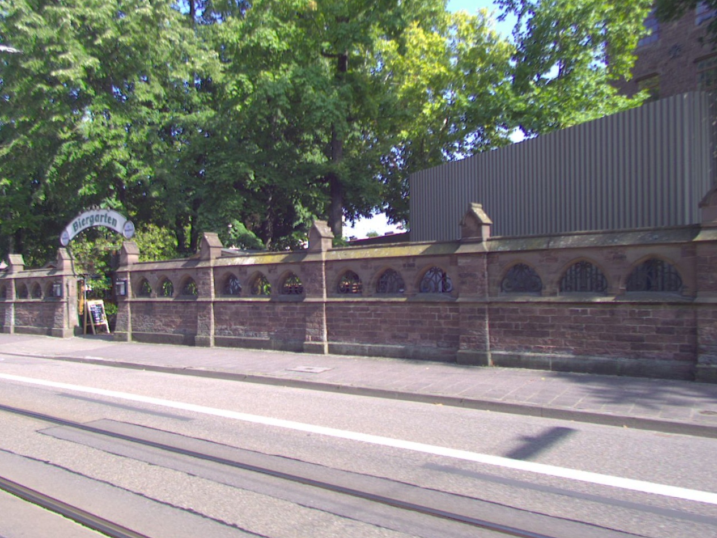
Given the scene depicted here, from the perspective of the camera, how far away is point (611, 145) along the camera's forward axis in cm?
1141

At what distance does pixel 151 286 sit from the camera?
50.2 feet

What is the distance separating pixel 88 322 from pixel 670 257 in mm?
16199

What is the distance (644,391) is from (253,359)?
7.01 meters

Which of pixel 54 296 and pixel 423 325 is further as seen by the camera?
pixel 54 296

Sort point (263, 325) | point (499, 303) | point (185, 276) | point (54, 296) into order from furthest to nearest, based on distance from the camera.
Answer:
1. point (54, 296)
2. point (185, 276)
3. point (263, 325)
4. point (499, 303)

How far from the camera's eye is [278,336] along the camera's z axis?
1278 centimetres

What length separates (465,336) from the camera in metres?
10.4

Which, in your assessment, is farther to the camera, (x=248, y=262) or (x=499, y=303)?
(x=248, y=262)

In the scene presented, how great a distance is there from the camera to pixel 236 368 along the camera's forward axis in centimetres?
1050

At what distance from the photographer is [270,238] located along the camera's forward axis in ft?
99.0

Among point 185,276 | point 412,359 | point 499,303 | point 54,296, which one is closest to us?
point 499,303

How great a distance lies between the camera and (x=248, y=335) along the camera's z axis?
13.3 meters

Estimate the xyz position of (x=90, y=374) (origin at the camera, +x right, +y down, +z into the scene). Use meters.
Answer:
(-5.12, 1.96, 10.23)

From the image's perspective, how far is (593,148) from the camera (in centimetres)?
1165

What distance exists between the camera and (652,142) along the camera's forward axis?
10726 mm

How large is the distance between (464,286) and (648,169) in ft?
12.8

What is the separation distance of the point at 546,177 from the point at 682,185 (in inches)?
107

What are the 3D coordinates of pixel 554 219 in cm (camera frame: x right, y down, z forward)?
(398, -98, 1232)

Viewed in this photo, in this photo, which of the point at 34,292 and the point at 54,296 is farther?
the point at 34,292

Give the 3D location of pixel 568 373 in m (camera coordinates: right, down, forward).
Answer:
(3.26, 1.61, 9.33)

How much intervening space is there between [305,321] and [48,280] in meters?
11.2

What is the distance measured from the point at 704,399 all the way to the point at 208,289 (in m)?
10.3
